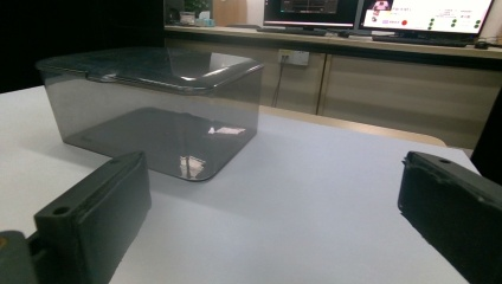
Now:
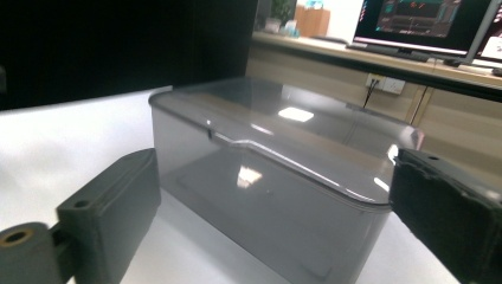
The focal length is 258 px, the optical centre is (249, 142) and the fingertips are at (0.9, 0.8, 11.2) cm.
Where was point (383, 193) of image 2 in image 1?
[207, 82]
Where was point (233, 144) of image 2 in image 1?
[104, 79]
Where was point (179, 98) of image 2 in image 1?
[62, 59]
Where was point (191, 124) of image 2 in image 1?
[71, 73]
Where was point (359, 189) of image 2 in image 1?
[188, 84]
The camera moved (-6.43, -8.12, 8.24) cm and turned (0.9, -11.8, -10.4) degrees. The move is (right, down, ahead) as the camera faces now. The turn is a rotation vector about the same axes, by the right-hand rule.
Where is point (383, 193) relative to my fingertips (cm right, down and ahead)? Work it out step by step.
Match in image 1: (207, 82)
Lens distortion: small
With the camera's turn undone = (207, 82) rotated by (-0.9, 11.8, 10.4) degrees = (271, 85)
Disparity in x = 271 − 383 = -112 px
Pixels from centre = 271 − 249 = 22 px
Depth = (focal length × move right − pixels from centre × move ahead) / disparity = (258 × (-6.43) − 22 × 8.24) / (-112) = (-1658.94 − 181.28) / (-112) = -1840.22 / (-112) = 16.4 cm
Right of the camera = (x − centre x) × depth / focal length = (383 − 249) × 16.4 / 258 = 8.5 cm
Down from the camera = (y − centre y) × depth / focal length = (193 − 142) × 16.4 / 258 = 3.2 cm
Offset = (right, down, depth) − fingertips = (8.5, 3.2, 16.4) − (0.9, 0.8, 11.2) = (7.6, 2.4, 5.2) cm
Would the fingertips close on that exact spot? no
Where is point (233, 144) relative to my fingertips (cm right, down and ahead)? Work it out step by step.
Match in image 1: (104, 79)
Lens distortion: small
With the camera's turn undone = (104, 79) rotated by (-0.9, 11.8, 10.4) degrees = (179, 70)
Disparity in y = 70 − 144 = -74 px
Pixels from centre = 70 − 142 = -72 px
Depth = (focal length × move down − pixels from centre × move ahead) / disparity = (258 × (-8.12) − (-72) × 8.24) / (-74) = (-2094.96 − (-593.28)) / (-74) = -1501.68 / (-74) = 20.3 cm
Right of the camera = (x − centre x) × depth / focal length = (233 − 249) × 20.3 / 258 = -1.3 cm
Down from the camera = (y − centre y) × depth / focal length = (144 − 142) × 20.3 / 258 = 0.2 cm
Offset = (right, down, depth) − fingertips = (-1.3, 0.2, 20.3) − (0.9, 0.8, 11.2) = (-2.2, -0.6, 9.1) cm
Would the fingertips close on that exact spot? no
